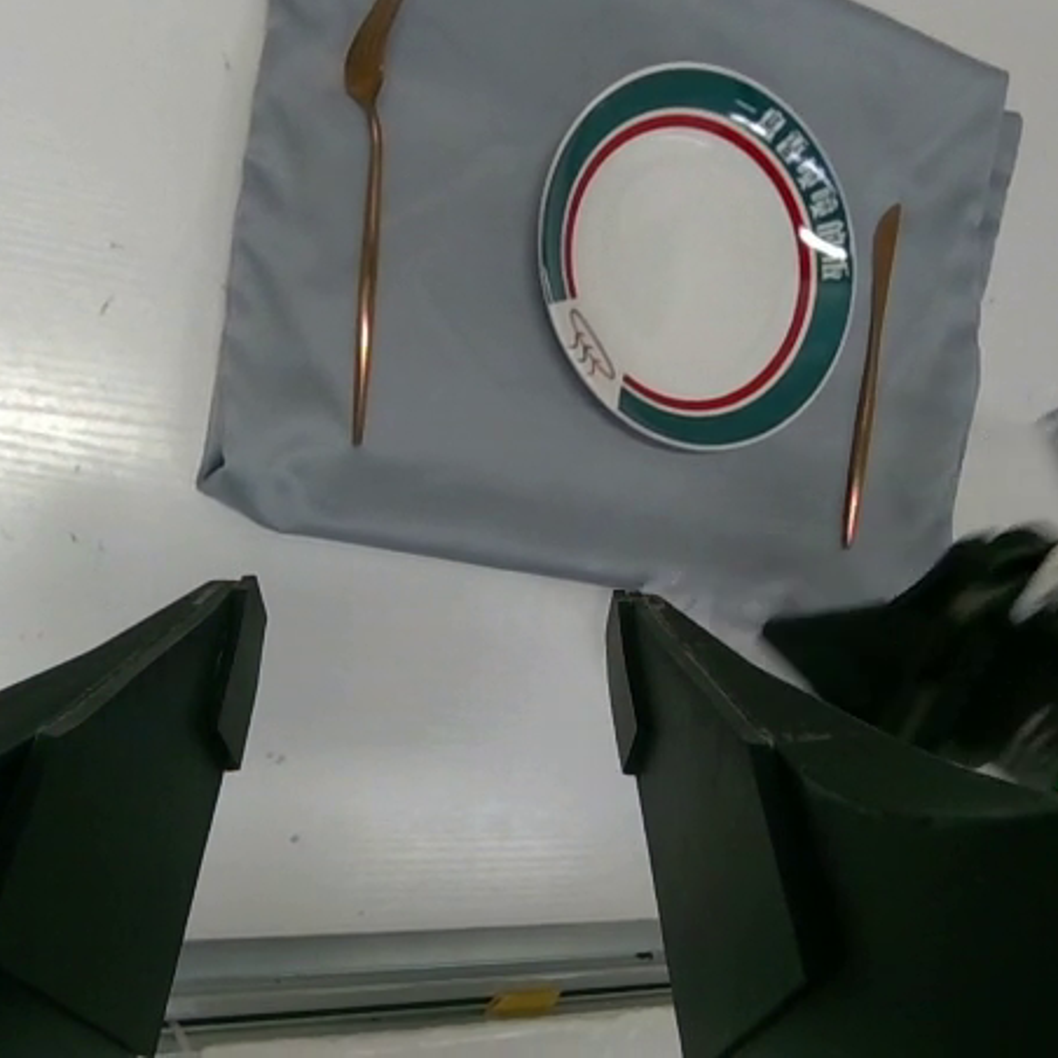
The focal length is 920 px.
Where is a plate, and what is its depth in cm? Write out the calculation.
Pixel: (696, 239)
Opposite edges: (696, 64), (696, 448)
Size in pixels = 448 - 64 = 384 px
Actual size ~ 20.3 cm
Depth = focal length * actual size / size in pixels = 920 * 20.3 / 384 = 48.6 cm
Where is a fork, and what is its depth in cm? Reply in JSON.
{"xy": [368, 45], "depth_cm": 42.2}
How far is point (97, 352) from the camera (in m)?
0.385
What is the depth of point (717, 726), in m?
0.093
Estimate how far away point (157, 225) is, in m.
0.393
